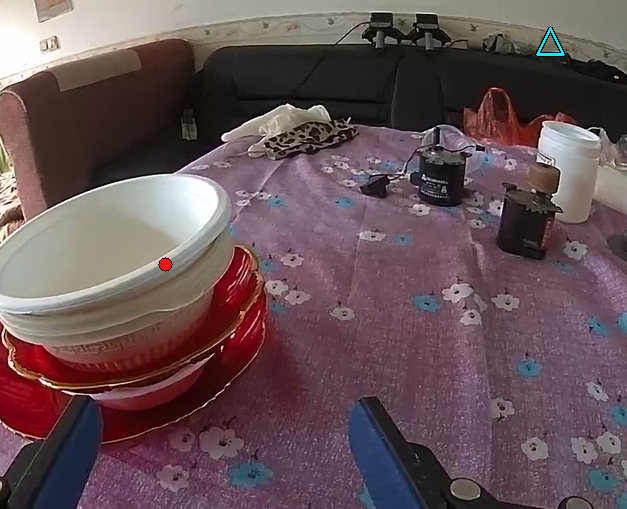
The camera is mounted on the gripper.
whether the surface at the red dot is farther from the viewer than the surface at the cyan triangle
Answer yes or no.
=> No.
